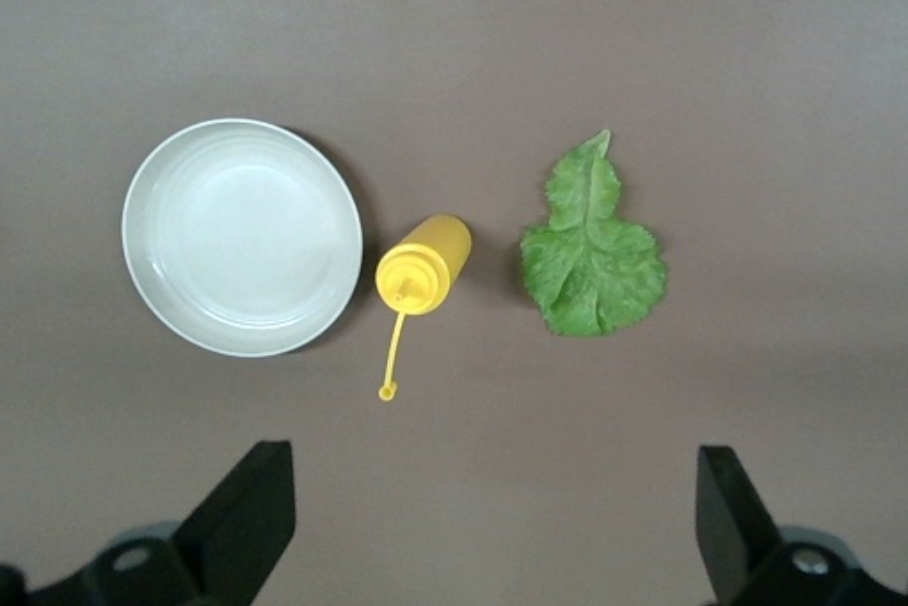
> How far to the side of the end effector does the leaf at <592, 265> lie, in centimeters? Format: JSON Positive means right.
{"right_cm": 5.1}
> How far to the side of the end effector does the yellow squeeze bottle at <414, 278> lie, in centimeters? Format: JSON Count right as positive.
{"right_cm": -7.0}
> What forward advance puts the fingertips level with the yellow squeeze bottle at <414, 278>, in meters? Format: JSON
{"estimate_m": 0.266}
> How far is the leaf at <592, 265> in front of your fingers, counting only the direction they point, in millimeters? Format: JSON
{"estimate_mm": 400}
